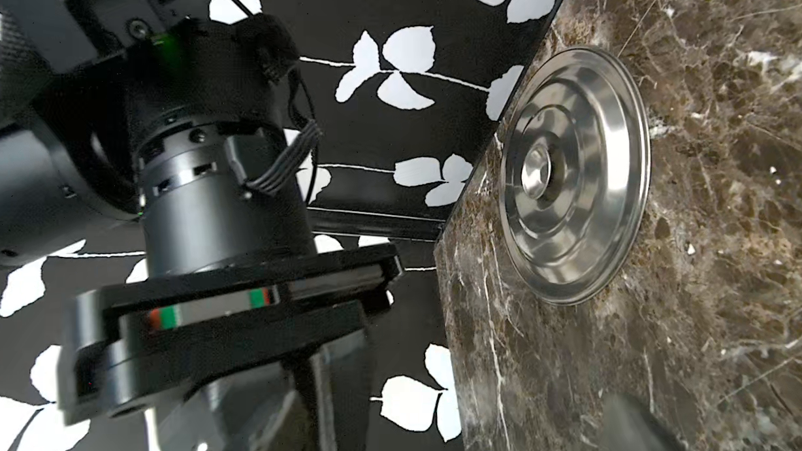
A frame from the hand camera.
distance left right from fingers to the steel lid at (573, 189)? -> right 12.3 cm
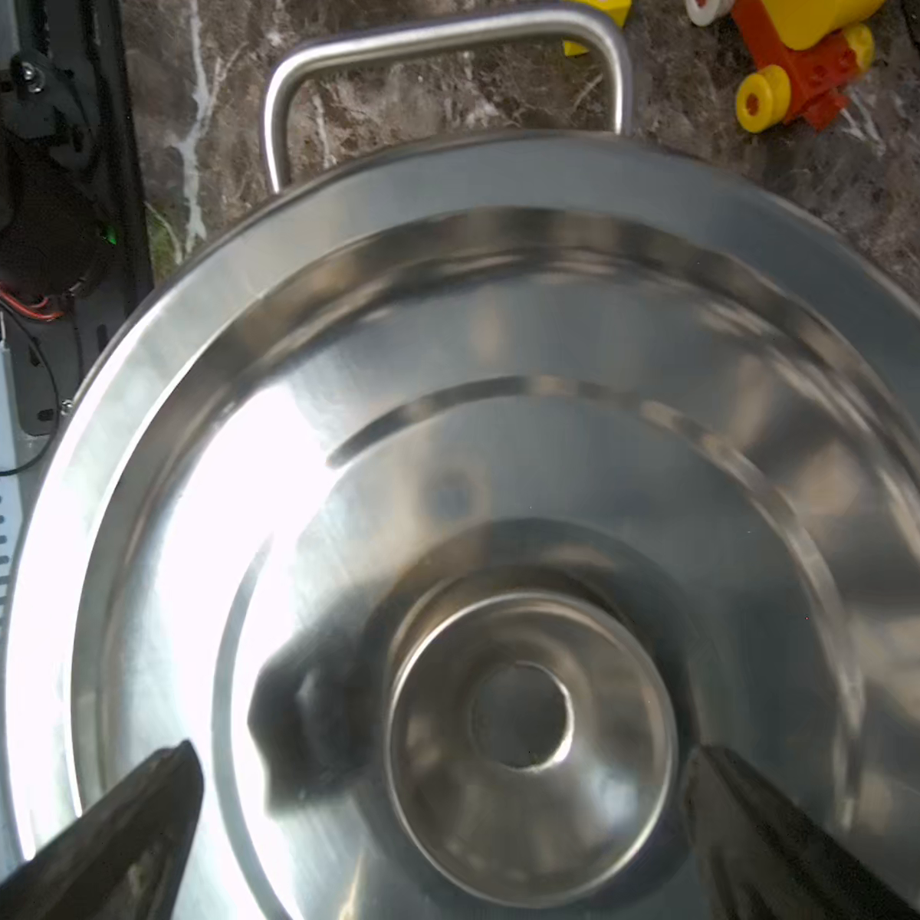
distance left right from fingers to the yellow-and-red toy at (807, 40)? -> right 18.0 cm
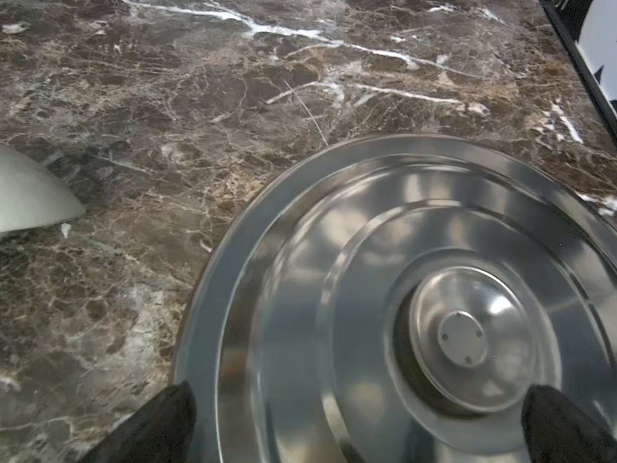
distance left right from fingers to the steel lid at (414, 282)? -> right 2.9 cm
